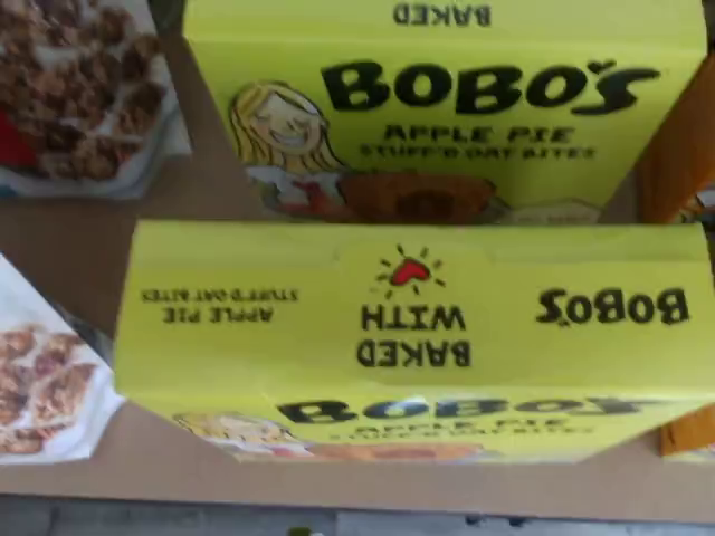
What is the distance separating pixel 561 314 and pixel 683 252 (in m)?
0.036

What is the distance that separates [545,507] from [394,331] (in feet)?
0.563

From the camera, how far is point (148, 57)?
286 mm

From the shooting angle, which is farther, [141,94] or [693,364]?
[141,94]

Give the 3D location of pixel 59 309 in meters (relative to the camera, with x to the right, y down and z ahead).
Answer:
(-0.147, 0.014, 0.324)

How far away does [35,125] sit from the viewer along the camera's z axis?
29.1 cm

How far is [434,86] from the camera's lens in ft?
0.708

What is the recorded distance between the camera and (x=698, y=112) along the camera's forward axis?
0.906 ft

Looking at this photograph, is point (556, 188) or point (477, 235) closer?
point (477, 235)

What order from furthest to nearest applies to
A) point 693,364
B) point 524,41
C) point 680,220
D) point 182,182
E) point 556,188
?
point 182,182, point 680,220, point 556,188, point 524,41, point 693,364

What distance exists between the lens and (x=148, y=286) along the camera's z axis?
17.7 centimetres

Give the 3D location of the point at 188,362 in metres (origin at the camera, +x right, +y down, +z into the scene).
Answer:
(-0.045, 0.021, 0.171)

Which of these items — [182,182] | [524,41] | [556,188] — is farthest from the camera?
[182,182]

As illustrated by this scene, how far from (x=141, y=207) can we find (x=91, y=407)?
0.108 metres

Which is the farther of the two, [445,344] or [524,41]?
[524,41]

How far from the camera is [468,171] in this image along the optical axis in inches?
10.35

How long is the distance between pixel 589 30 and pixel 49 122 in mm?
221

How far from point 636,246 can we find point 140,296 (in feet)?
0.425

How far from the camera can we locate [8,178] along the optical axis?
32.6 centimetres

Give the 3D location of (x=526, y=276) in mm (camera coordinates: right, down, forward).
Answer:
(41, -1, 173)

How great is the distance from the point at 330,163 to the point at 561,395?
13.4 cm

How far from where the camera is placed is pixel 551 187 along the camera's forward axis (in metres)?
0.272

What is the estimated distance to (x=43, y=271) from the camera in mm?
339
